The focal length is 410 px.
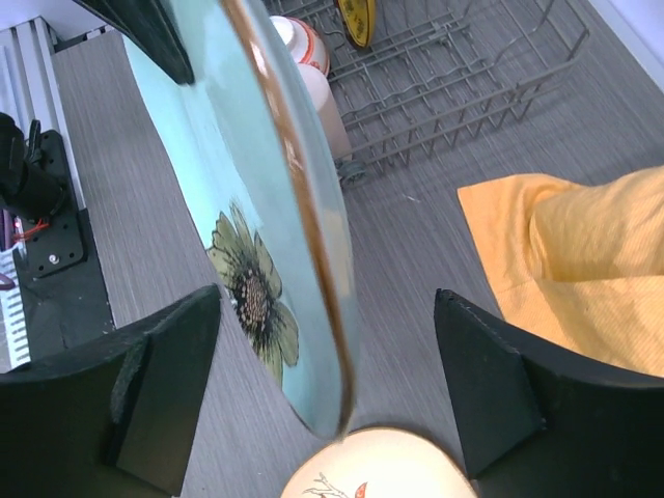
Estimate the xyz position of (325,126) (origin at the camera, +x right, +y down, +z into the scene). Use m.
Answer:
(-0.008, -0.114, 0.377)

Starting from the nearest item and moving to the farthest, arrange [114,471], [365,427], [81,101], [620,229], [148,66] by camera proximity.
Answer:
[114,471], [148,66], [620,229], [365,427], [81,101]

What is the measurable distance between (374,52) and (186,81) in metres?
0.429

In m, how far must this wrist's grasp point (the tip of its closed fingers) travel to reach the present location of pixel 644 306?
0.257

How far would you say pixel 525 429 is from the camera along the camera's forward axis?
0.262 feet

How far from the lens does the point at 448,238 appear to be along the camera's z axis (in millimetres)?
454

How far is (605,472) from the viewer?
0.200 feet

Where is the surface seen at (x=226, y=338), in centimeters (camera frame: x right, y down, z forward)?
(-11.8, 10.0, 44.9)

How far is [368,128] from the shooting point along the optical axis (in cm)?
50.3

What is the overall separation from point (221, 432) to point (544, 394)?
16.40 inches

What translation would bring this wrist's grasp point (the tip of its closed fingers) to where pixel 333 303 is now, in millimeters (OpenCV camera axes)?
(3, -7, -70)

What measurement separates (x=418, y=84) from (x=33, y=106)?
0.531m

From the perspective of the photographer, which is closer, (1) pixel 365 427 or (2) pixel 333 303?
(2) pixel 333 303

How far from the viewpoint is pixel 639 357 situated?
28.2 cm

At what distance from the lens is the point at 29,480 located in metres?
0.061

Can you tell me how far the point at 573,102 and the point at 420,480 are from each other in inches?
18.02

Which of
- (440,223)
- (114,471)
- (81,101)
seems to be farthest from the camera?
(81,101)

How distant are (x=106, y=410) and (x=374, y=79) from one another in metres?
0.518

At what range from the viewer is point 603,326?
0.998 ft

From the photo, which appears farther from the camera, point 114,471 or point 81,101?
point 81,101

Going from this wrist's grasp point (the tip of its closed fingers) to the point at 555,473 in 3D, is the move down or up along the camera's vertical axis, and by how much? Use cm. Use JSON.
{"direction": "down", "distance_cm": 2.3}

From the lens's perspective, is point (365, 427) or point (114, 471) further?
point (365, 427)

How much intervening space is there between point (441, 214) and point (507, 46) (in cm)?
24.2

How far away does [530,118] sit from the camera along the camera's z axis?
0.484 metres

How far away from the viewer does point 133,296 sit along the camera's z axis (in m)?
0.474

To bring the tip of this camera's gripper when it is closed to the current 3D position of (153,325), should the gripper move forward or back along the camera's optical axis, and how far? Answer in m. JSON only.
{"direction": "back", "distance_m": 0.048}

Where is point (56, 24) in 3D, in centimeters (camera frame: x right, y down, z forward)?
(-43.1, -34.9, 62.6)
